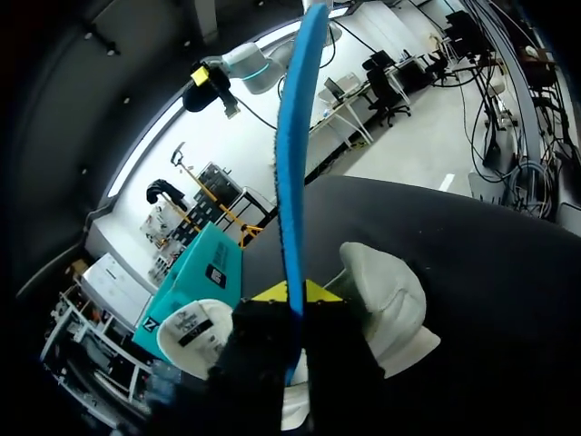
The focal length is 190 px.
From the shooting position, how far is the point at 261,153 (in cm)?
295.4

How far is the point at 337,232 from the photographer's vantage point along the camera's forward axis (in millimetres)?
347

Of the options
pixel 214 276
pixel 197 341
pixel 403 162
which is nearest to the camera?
pixel 197 341

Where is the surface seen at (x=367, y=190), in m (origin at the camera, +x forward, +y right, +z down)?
(0.379, 0.152, -0.049)

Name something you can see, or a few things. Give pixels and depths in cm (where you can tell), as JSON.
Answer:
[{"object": "insole", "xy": [292, 182], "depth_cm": 6.9}, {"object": "shoe", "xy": [385, 304]}]

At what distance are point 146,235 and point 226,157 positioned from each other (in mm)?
2044

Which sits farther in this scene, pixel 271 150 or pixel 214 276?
pixel 271 150

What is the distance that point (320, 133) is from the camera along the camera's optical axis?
3.105m

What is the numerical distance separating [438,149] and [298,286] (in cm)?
204.4

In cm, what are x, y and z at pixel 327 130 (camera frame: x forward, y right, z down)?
(312.6, 57.7, -147.6)

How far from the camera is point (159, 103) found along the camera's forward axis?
80.97 inches

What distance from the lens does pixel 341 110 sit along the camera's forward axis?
2.791 metres

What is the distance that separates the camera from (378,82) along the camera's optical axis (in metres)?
2.267

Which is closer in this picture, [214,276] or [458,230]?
[458,230]

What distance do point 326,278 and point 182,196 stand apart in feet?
8.655

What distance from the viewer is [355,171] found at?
2417mm

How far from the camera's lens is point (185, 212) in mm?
2425

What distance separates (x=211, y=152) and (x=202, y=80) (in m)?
2.876
